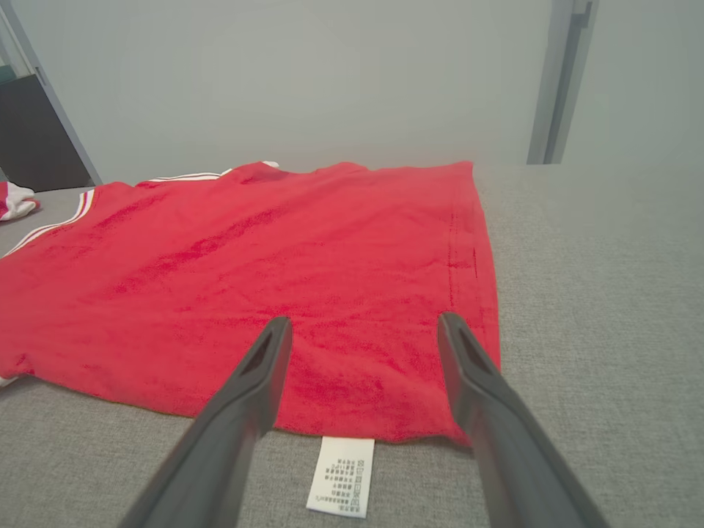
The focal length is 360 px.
measured distance point (301, 141) to the label at (339, 477) - 27.4 in
depth offset point (517, 273) relative to the label at (339, 477) - 3.7 in
lens-to-point (532, 194) distance - 13.2 in
point (564, 125) depth estimate - 25.4 in
